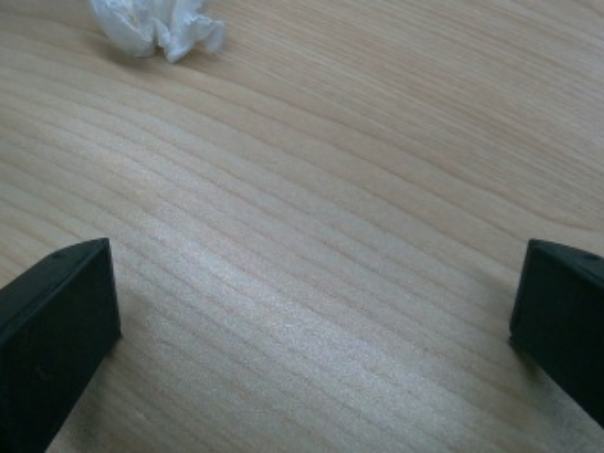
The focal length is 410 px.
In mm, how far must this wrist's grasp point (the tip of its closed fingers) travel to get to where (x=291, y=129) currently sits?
37

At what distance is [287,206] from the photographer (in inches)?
4.35

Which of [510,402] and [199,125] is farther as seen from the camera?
[199,125]

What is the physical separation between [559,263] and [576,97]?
0.085 m

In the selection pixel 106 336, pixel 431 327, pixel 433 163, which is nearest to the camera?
pixel 106 336

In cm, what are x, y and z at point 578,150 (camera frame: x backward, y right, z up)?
(-12.3, 8.0, 2.2)

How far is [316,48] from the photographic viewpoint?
0.139m

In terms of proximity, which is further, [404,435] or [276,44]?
[276,44]

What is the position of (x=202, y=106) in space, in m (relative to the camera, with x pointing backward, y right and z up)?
(-0.125, -0.031, 0.037)

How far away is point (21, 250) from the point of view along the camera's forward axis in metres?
0.101

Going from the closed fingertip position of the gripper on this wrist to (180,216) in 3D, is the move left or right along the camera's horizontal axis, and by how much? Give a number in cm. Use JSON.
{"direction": "left", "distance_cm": 3.4}

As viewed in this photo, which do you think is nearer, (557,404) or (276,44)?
(557,404)

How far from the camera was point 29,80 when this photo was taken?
0.417 ft

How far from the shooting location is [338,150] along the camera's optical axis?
0.392 feet

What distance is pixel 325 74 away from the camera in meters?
0.133

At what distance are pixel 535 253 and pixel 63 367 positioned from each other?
0.084m

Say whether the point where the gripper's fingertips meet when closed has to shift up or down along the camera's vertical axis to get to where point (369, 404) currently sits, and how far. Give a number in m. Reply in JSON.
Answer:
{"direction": "down", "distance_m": 0.032}

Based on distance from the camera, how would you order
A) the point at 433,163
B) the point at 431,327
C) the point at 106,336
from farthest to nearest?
the point at 433,163 → the point at 431,327 → the point at 106,336

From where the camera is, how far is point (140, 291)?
98 millimetres

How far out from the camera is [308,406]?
8.8 cm

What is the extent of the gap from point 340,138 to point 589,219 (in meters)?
0.070

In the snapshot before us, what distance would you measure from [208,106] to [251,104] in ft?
0.044

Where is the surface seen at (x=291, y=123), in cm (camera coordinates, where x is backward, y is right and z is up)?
(-12.3, -0.3, 3.1)

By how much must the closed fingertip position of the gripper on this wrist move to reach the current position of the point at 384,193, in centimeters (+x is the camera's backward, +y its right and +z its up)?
(-0.1, 2.0, 1.5)

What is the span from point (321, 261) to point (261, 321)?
0.070ft

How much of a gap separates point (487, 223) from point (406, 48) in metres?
0.068

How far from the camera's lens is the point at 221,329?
95 millimetres
